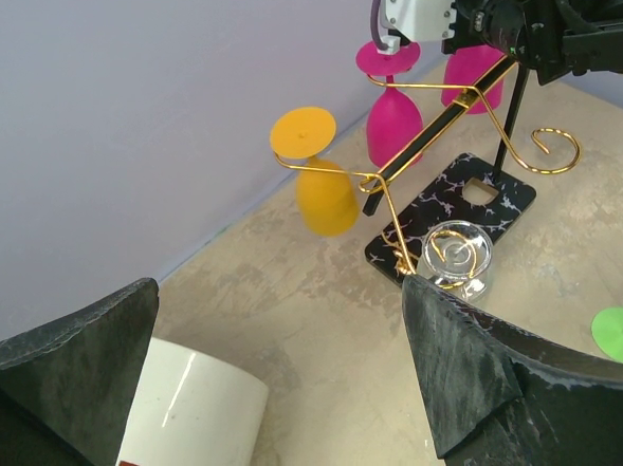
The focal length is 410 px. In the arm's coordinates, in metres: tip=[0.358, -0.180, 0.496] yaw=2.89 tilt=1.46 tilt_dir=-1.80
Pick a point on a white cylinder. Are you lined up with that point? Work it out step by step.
White cylinder: at (198, 408)
Where the gripper would land if lowered vertically: (375, 445)
Error right in the image ≈ -0.150 m
Error up in the image ≈ 0.012 m
Image right, in the arm's axes = (cos(yaw), sin(yaw)) = (cos(2.89), sin(2.89)) = (-0.969, 0.249)
Image up, in the arm's axes = (-sin(yaw), cos(yaw)) = (-0.249, -0.969)
Move = error right · image right + error up · image up = -0.150 · (-0.969, 0.249) + 0.012 · (-0.249, -0.969) = (0.142, -0.049) m
Target = tip + move = (0.358, -0.180) + (0.142, -0.049) = (0.500, -0.229) m
Distance to move = √(0.142² + (-0.049)²) = 0.150 m
Lined up (within 0.02 m)? 0.150 ≥ 0.02, so no
